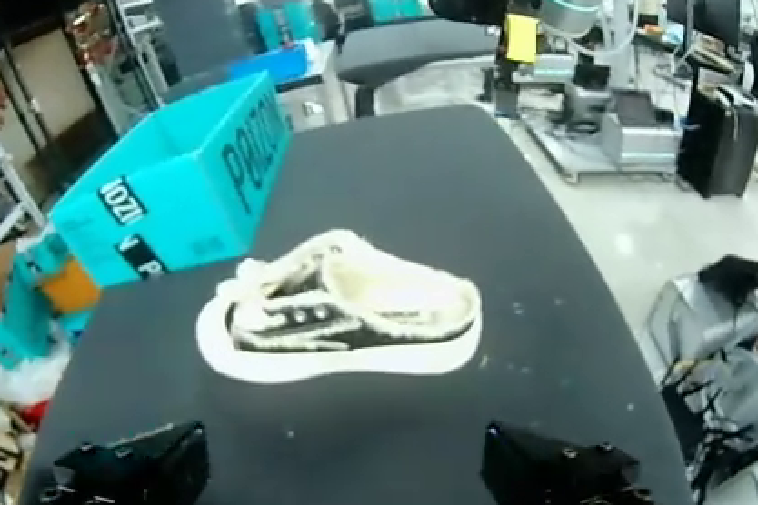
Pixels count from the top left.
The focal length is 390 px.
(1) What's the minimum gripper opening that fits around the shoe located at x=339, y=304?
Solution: around 12.2 cm
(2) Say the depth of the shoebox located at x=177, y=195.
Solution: around 42.2 cm
